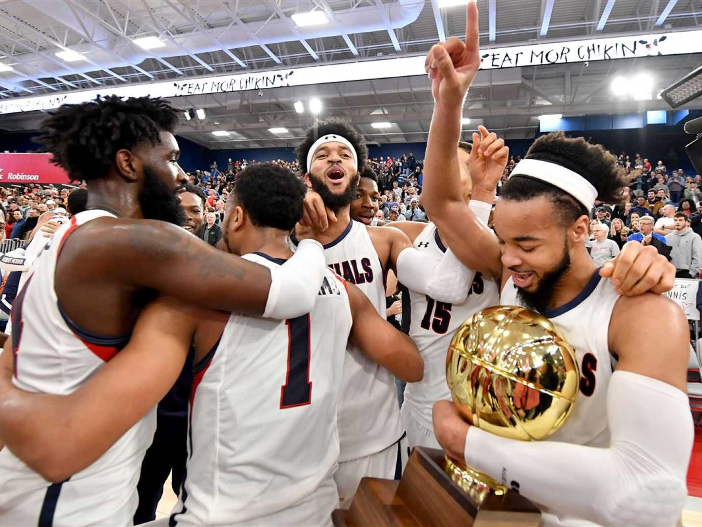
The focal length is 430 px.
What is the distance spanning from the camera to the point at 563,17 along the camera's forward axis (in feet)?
42.5

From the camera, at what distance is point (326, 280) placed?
5.56ft

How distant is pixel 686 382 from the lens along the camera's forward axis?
1.06m

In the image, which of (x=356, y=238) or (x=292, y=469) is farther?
(x=356, y=238)

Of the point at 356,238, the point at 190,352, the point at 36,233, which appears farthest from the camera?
the point at 36,233

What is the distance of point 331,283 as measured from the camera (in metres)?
1.71

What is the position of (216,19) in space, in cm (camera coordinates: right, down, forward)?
(-402, -727, 1293)

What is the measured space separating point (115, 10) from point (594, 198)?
1567 cm

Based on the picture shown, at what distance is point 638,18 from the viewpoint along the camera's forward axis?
11259 mm

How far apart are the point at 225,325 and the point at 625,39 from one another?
12224 mm

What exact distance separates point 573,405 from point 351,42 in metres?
14.6

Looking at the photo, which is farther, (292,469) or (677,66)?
(677,66)

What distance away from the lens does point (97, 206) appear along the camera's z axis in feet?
5.02

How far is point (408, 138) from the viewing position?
76.8 ft

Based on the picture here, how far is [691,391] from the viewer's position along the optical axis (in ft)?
16.4

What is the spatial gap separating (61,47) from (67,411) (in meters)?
16.5

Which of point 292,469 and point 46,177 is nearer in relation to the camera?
point 292,469

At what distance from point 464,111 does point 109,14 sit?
490 inches

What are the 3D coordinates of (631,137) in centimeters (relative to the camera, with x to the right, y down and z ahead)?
(1225, -549, 1914)

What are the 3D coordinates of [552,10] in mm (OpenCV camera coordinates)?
(5603, -7047, 12160)

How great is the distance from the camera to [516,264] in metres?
1.39

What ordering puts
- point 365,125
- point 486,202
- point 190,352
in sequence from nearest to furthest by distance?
point 190,352, point 486,202, point 365,125

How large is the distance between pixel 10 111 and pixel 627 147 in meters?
25.9
